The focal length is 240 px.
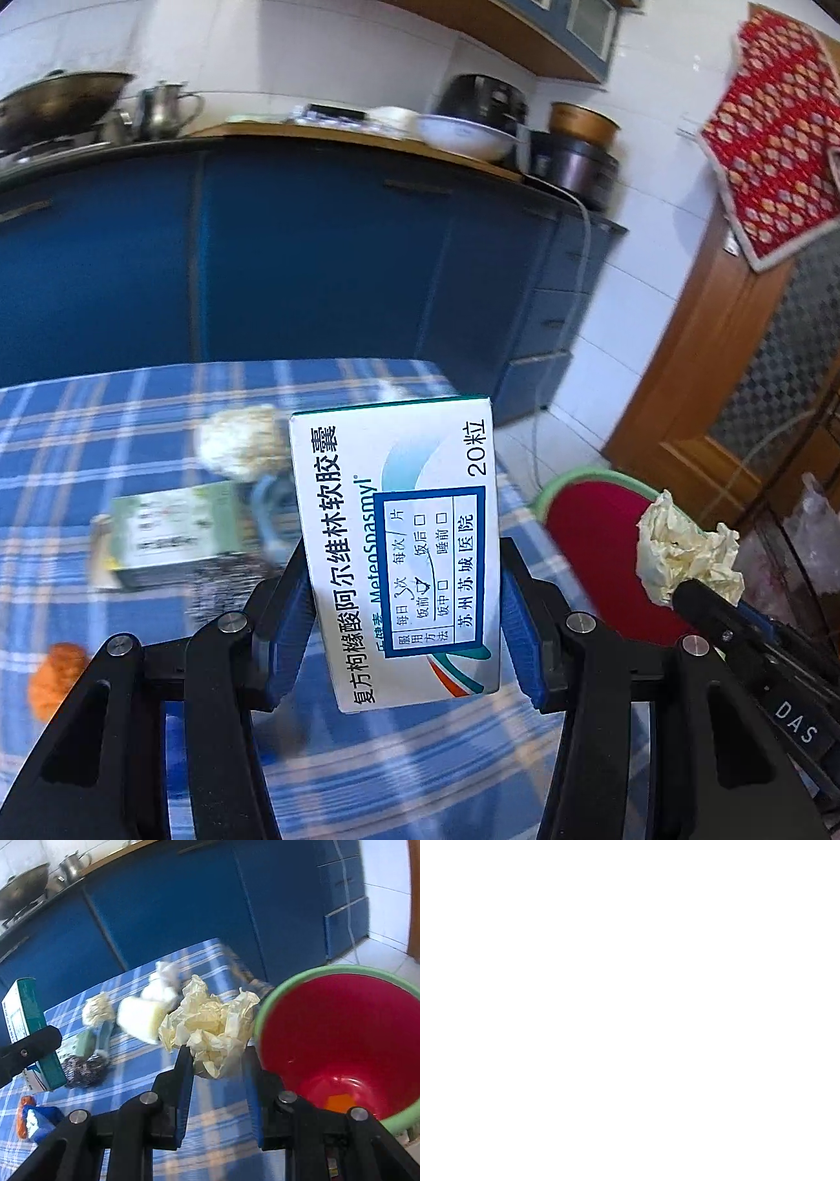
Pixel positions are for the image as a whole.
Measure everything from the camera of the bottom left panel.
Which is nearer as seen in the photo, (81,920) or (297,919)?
(81,920)

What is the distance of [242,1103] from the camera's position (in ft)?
0.63

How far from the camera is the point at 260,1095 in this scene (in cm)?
8.1

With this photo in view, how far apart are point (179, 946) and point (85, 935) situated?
0.30 meters

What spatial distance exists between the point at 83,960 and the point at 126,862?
0.31 metres

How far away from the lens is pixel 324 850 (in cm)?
74.8

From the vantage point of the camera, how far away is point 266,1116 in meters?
0.07

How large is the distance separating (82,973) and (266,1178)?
2.318 feet

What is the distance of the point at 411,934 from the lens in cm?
81.7

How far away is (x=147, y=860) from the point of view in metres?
0.55

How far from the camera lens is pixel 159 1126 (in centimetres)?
7.1

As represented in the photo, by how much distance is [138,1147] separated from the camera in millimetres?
57

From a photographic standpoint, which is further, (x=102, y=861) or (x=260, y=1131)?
(x=102, y=861)

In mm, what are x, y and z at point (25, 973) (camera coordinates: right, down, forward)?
(-569, -99, 557)

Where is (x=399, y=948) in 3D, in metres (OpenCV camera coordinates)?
(1.059, -0.321, 0.974)

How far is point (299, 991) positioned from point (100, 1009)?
0.954 ft

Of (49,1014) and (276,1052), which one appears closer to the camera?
(276,1052)
